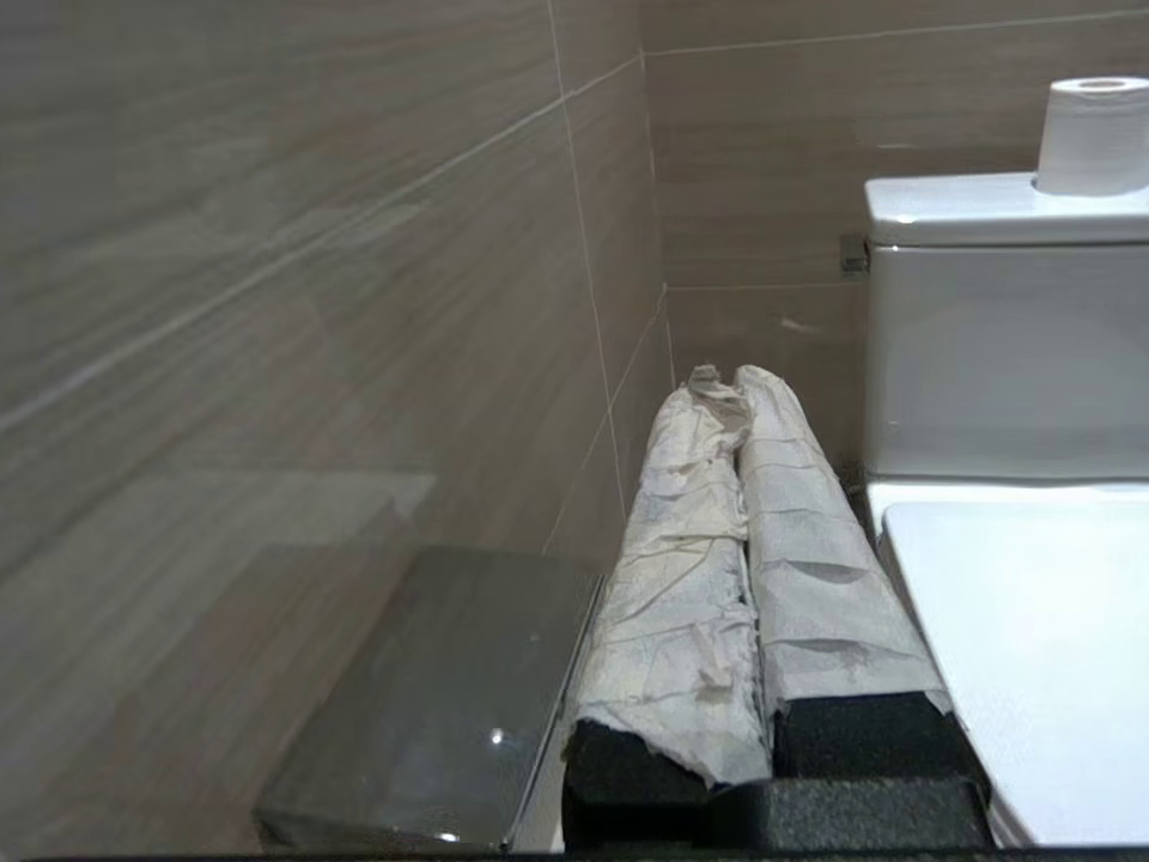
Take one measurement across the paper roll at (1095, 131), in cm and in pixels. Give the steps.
Physical span ≈ 10.4 cm
Opposite edges: (1094, 195), (1096, 78)
Span in the image = √((1096 - 1094)² + (195 - 78)²) = 117 px
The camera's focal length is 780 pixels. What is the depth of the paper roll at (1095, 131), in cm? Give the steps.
Depth = focal length × physical span / span in the image = 780 × 10.4 / 117 = 69.3 cm
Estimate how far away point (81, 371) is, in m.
0.23
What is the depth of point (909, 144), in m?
0.93
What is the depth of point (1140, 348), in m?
0.76
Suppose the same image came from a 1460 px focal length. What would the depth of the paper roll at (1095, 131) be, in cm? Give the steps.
Depth = focal length × physical span / span in the image = 1460 × 10.4 / 117 = 129.8 cm
